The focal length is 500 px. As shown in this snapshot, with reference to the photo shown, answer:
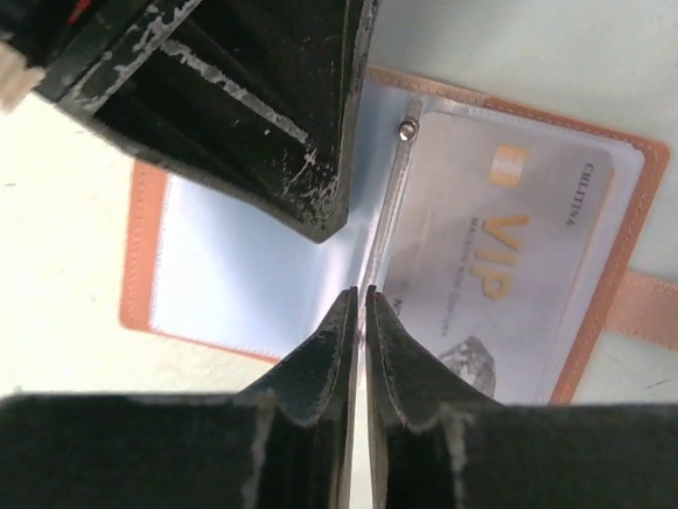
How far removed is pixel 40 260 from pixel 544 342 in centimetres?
17.2

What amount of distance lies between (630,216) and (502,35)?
0.071m

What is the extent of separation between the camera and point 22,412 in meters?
0.034

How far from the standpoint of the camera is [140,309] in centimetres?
18.3

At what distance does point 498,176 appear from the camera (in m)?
0.143

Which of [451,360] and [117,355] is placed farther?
[117,355]

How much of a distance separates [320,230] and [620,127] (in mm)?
98

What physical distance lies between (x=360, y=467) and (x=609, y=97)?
0.156 metres

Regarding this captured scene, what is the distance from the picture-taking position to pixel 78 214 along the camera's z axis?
0.175m

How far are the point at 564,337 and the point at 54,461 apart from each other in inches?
6.01

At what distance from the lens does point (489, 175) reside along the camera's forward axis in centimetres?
14.4

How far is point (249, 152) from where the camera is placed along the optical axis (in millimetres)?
123

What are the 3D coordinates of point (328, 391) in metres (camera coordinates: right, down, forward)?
(-0.002, 0.021, 0.079)

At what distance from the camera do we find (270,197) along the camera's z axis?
135mm

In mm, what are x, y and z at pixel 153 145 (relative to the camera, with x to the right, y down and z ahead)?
(-39, -23, 107)

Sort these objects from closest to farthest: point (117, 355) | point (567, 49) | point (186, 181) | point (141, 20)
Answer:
point (141, 20)
point (567, 49)
point (186, 181)
point (117, 355)

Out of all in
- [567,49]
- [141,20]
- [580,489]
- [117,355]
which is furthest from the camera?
[117,355]

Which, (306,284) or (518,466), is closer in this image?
(518,466)

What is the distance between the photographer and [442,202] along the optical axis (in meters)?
0.149

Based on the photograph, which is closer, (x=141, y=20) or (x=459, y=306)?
(x=141, y=20)

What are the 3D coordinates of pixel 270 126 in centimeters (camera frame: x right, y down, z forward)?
(-1.6, -3.0, 12.0)

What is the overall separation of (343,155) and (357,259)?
4.6 cm

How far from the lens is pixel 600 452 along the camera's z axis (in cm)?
3.1
